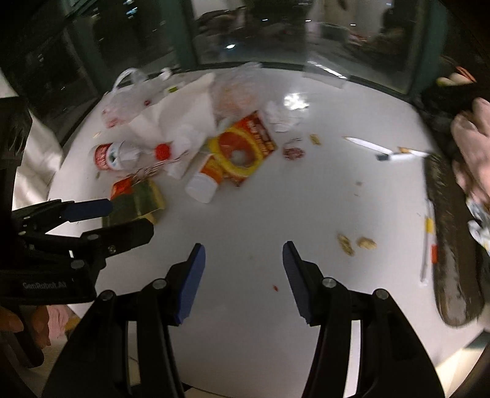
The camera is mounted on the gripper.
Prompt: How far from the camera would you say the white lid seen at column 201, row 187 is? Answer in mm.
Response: About 259 millimeters.

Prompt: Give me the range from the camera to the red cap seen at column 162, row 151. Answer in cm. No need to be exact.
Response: 30 centimeters from the camera.

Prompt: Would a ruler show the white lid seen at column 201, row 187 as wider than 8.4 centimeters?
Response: no

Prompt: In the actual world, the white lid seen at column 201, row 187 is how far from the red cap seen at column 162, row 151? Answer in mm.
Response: It comes to 116 millimeters.

